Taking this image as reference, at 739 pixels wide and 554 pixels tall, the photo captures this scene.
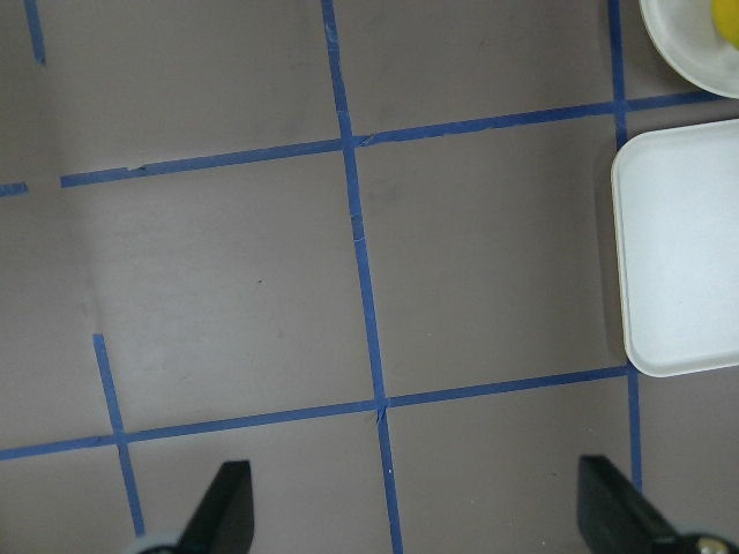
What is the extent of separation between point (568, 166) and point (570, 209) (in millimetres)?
37

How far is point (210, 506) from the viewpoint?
12.1 cm

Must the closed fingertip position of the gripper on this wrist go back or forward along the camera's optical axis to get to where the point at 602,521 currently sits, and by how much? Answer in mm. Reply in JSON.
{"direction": "back", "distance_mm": 31}

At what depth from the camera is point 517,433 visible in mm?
511

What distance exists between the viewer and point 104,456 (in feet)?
1.660

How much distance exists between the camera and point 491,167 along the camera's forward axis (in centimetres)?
46.9

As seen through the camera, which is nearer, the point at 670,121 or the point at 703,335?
the point at 670,121

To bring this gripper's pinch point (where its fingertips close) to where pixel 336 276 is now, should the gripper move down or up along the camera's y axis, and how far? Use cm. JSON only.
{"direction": "up", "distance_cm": 5.8}

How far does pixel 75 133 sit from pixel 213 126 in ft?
0.384

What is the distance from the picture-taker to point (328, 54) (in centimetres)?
45.0

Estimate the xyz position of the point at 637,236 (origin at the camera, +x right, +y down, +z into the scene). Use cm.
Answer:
(23.8, -3.7, 48.0)

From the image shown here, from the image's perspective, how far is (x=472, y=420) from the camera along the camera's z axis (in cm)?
50.8

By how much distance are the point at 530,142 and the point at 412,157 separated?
0.337 ft

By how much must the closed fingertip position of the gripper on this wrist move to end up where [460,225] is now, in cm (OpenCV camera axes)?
(6.6, -10.3, 31.6)

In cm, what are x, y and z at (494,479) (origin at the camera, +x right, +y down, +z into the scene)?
(11.9, 19.6, 51.9)

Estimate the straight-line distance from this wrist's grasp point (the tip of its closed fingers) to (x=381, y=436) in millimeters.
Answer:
360

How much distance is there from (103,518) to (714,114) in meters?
0.674

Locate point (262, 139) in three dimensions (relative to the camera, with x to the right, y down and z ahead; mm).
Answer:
(-93, -118, 460)

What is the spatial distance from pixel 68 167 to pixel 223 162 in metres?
0.133

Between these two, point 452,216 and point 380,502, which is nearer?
point 452,216

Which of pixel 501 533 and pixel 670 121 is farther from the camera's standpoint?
pixel 501 533

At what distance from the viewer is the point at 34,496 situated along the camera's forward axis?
51.2 cm

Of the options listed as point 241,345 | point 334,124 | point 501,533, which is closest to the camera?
point 334,124

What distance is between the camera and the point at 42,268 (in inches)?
18.70

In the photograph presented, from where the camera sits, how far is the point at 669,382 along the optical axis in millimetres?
506

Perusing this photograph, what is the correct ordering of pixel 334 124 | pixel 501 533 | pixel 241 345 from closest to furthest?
pixel 334 124 < pixel 241 345 < pixel 501 533

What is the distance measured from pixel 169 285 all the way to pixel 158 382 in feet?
0.303
